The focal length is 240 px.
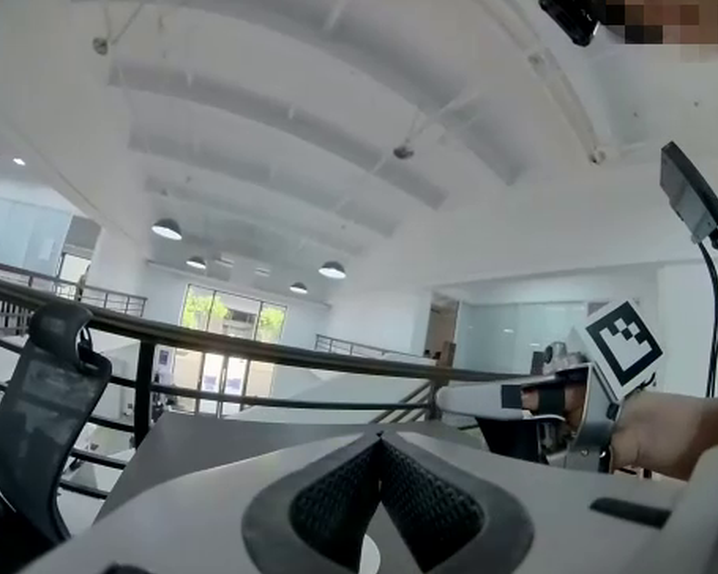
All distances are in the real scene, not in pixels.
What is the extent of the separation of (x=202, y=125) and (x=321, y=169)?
7.153ft

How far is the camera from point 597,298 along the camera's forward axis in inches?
122.20

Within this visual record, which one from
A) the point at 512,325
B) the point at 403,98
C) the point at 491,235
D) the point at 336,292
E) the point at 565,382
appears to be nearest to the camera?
the point at 565,382

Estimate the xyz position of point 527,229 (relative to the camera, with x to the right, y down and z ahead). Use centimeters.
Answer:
(220.8, -81.8, 271.0)

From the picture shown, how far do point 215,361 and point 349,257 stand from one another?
6026mm

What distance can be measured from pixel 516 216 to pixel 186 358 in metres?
9.771

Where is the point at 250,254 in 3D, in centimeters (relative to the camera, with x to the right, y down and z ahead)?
(-330.9, -101.9, 706.2)

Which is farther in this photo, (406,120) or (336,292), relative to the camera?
(336,292)

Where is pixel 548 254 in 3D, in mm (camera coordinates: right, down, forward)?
(2269, -448, 2392)

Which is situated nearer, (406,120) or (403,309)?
(406,120)

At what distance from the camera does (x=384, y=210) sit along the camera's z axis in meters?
5.055

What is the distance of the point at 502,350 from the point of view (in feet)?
14.667

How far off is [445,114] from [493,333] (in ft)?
14.398

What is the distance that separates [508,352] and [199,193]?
25.910 ft

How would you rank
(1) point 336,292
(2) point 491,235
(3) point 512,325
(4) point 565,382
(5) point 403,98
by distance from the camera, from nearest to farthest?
1. (4) point 565,382
2. (5) point 403,98
3. (2) point 491,235
4. (3) point 512,325
5. (1) point 336,292

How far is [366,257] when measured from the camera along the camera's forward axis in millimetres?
6257

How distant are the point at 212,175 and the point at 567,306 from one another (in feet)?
24.738

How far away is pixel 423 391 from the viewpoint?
3.161 metres

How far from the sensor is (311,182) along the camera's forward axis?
459.1 centimetres

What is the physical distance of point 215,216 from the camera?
582.7 cm

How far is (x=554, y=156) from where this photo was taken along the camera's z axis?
2382 mm

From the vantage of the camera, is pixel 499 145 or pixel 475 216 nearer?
pixel 499 145

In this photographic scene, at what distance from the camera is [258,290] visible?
23.947 ft
